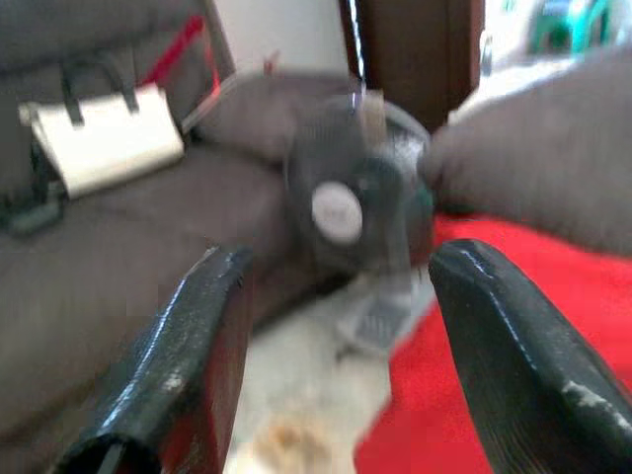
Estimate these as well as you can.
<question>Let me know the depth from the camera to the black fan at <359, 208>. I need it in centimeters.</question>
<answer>65.7 cm.</answer>
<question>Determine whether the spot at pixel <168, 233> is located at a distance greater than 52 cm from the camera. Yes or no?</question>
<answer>Yes.</answer>
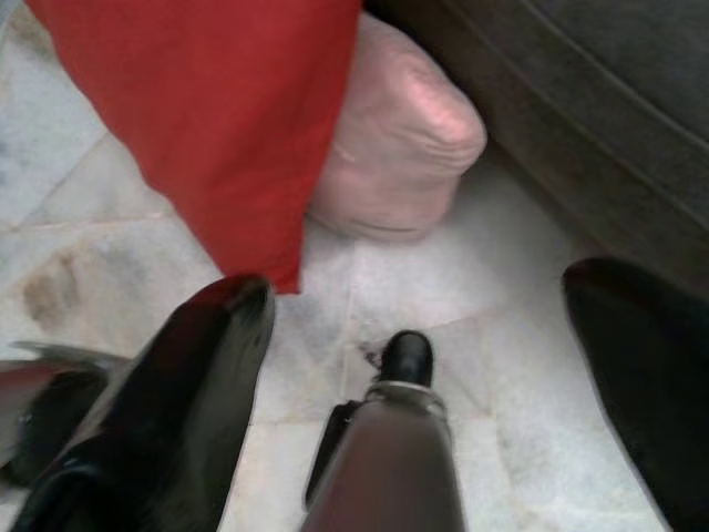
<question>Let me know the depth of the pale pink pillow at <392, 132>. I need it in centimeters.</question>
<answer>31.8 cm.</answer>
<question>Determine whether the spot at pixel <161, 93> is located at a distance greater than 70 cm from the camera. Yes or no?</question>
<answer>No.</answer>
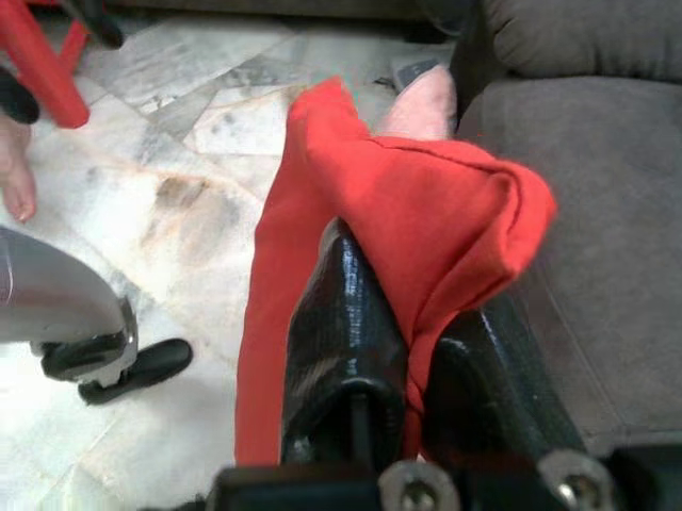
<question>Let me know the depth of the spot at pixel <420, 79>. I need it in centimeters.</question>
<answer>82.9 cm.</answer>
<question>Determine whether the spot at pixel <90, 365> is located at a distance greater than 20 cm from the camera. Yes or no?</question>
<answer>Yes.</answer>
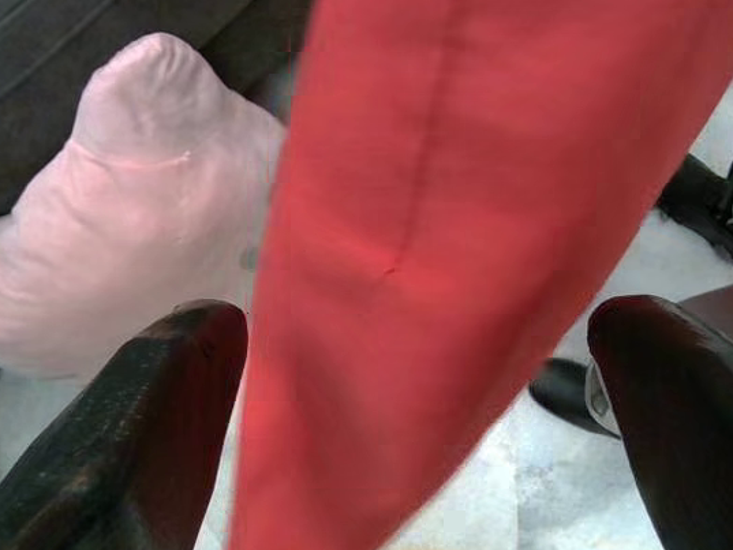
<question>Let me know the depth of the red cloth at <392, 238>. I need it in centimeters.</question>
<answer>10.0 cm.</answer>
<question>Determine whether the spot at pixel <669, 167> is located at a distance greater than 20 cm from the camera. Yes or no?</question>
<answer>No.</answer>
